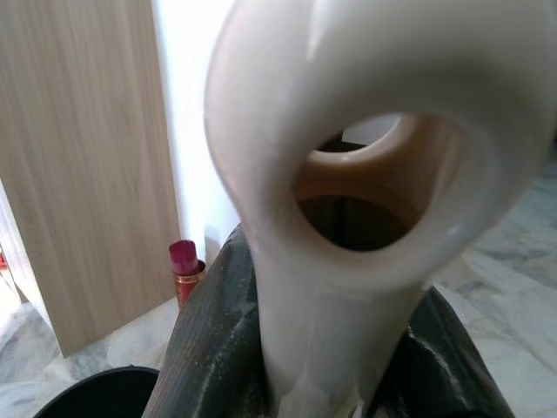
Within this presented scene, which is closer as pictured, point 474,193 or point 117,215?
point 474,193

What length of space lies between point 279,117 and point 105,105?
99.3 cm

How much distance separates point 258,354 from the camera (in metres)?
0.057

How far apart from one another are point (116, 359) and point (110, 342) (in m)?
0.074

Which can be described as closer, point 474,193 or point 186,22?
point 474,193

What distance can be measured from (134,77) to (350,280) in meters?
1.034

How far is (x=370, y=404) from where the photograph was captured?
0.062 m

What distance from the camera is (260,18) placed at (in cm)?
5.6

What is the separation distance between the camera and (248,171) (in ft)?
0.201

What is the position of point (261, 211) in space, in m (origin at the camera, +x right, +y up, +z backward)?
(-0.003, 0.000, -0.061)

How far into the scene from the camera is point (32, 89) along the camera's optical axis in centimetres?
80.0

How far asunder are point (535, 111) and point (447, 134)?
1.3 cm

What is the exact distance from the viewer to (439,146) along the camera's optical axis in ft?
0.215

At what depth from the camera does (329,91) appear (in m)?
0.053

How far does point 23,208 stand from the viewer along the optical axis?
841mm

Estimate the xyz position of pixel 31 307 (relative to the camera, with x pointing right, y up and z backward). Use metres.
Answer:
(-0.845, -0.340, -1.217)

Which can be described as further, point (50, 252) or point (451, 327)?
point (50, 252)
